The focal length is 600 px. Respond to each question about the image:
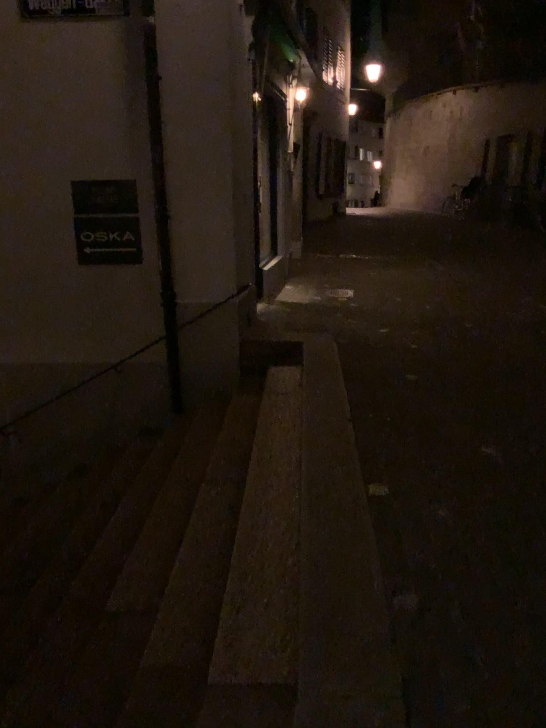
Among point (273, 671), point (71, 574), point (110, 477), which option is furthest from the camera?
point (110, 477)

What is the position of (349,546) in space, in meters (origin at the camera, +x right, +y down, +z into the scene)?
(0.30, 0.73, 2.30)

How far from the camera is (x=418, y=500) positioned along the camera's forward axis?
2652 mm

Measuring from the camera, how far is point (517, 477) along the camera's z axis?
114 inches

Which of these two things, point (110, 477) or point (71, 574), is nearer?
point (71, 574)

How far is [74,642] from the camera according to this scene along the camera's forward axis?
2703 millimetres

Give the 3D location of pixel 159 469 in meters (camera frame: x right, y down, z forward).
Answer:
(-0.82, 0.82, 4.36)

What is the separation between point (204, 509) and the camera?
127 inches

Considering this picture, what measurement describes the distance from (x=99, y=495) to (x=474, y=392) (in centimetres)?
286

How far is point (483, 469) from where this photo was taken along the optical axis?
2.97m

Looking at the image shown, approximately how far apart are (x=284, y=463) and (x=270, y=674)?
149 cm

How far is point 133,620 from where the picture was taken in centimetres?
267

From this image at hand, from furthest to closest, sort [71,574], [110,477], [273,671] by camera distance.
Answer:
[110,477] → [71,574] → [273,671]

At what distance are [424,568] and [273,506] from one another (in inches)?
37.0

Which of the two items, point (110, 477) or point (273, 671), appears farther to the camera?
point (110, 477)

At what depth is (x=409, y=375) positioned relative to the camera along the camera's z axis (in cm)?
436

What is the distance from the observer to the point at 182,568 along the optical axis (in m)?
2.81

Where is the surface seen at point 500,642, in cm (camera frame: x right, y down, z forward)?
(70, 87, 183)

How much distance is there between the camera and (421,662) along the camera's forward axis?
175 cm

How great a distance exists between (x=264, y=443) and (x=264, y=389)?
117 centimetres

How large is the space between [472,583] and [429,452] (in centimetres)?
108

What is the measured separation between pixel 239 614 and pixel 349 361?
2746mm
